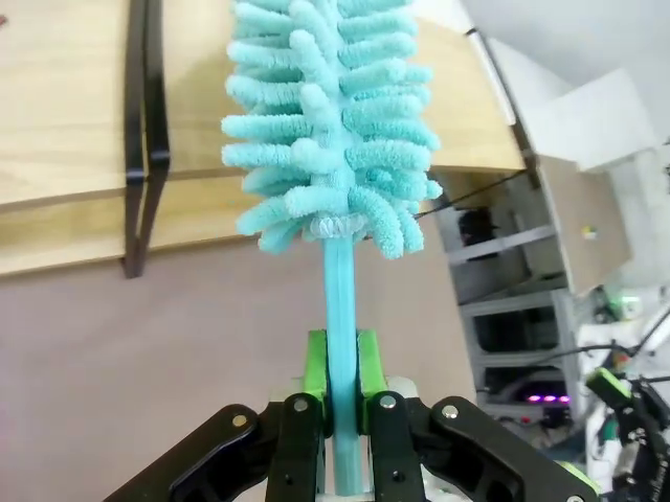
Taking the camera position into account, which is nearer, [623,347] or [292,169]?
[292,169]

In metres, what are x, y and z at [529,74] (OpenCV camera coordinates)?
(0.962, -0.908, 1.567)

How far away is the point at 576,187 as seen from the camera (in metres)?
1.515

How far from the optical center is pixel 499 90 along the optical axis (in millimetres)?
412

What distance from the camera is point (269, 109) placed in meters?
0.111

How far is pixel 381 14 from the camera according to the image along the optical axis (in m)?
0.108

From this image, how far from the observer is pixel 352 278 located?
12.1cm

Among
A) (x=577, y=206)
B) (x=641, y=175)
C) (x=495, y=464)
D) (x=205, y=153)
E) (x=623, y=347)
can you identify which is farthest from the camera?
(x=641, y=175)

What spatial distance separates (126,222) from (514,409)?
1.897 meters

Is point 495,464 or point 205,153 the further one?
point 205,153

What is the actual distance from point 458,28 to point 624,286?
1879mm

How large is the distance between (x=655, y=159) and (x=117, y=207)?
313.4cm

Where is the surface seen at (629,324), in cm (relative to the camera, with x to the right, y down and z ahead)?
(123.3, 28.4, 123.7)

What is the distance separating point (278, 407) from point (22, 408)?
49.2 cm

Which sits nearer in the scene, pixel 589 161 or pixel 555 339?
pixel 589 161

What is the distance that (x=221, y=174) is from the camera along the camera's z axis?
22.4 centimetres

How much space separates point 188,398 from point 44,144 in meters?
0.414

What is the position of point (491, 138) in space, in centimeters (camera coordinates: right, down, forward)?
(17.1, -13.1, 38.0)

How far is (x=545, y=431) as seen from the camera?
1940mm

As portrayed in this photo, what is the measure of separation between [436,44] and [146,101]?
324 millimetres

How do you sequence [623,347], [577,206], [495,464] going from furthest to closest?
[577,206] > [623,347] > [495,464]

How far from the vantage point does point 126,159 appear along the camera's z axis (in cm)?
18.4

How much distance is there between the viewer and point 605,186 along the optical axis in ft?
5.899
